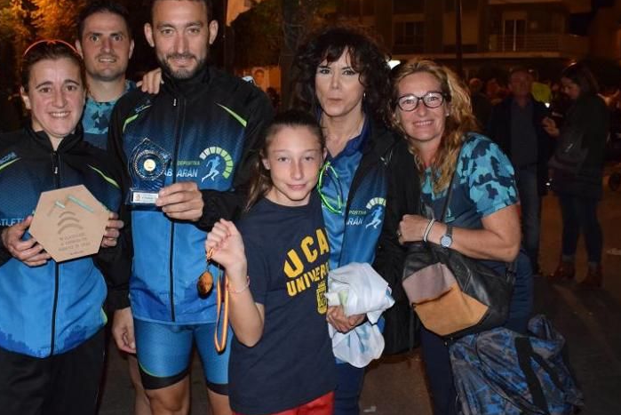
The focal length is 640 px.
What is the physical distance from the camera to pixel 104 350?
3021 mm

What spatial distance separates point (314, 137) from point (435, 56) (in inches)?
1386

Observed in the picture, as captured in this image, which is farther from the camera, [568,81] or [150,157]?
[568,81]

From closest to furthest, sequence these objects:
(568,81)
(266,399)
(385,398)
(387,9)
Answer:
(266,399) → (385,398) → (568,81) → (387,9)

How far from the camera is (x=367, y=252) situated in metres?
3.10

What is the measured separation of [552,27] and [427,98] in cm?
3658

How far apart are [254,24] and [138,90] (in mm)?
10442

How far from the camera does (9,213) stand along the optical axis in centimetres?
269

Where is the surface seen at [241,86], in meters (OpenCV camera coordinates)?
(-0.35, -0.61, 3.19)

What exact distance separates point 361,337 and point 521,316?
79 cm

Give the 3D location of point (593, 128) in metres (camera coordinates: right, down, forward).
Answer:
(3.10, -0.87, 7.16)

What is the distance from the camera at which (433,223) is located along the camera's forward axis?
289cm

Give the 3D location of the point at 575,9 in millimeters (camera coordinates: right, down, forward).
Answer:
(15516, -11638, 37948)

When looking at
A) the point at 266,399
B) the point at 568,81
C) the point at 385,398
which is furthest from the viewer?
the point at 568,81

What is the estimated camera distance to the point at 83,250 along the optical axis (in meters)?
2.62

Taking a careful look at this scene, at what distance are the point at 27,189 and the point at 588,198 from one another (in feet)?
20.5

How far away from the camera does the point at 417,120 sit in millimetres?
3042

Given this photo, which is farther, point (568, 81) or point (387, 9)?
point (387, 9)

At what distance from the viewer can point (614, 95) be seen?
64.5 ft

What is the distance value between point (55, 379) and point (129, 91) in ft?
4.68

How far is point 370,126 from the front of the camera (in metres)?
3.17

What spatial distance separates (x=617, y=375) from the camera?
16.9 ft

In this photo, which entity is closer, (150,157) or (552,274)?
(150,157)
